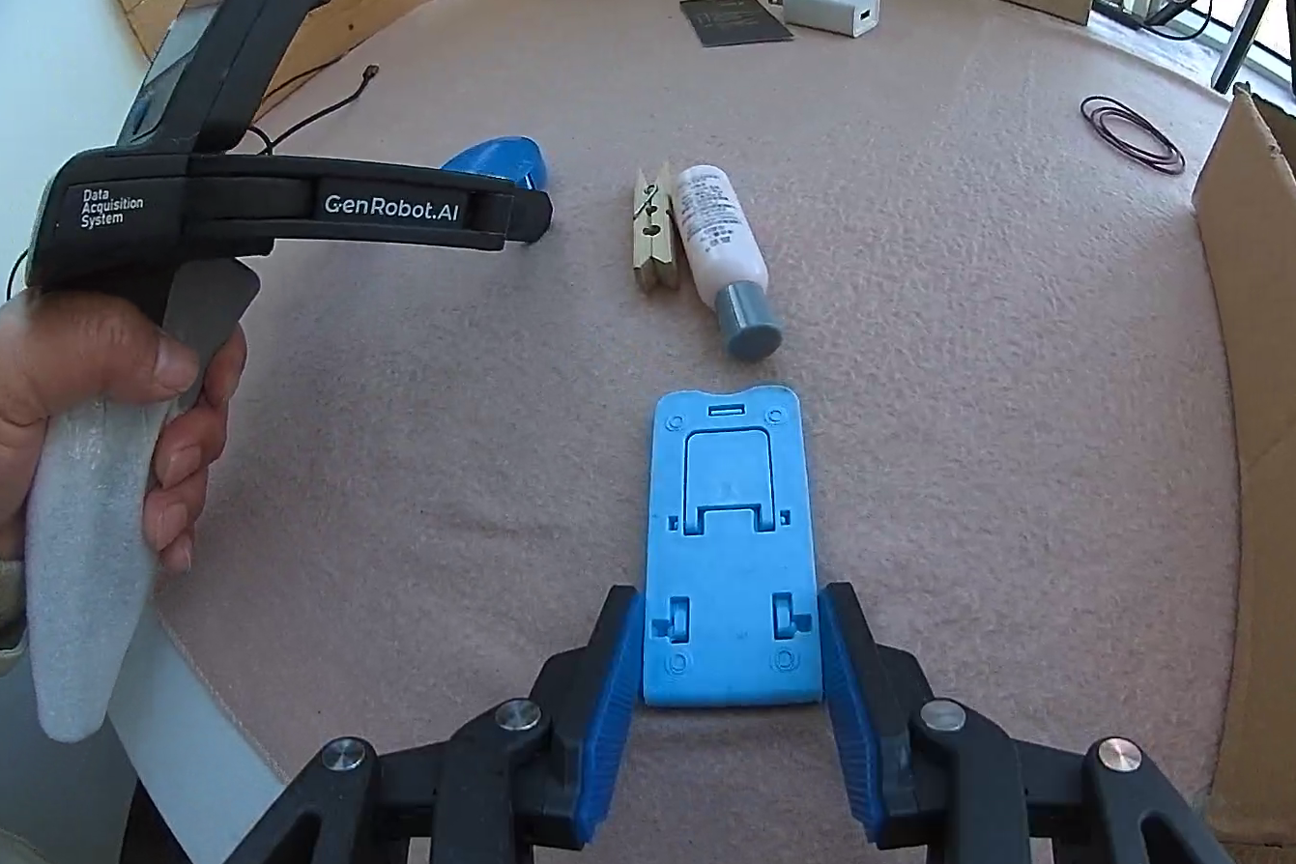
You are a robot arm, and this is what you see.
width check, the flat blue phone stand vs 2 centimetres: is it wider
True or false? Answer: True.
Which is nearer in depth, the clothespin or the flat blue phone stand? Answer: Comparing how far the clothespin and the flat blue phone stand are from the camera, the nearer is the flat blue phone stand.
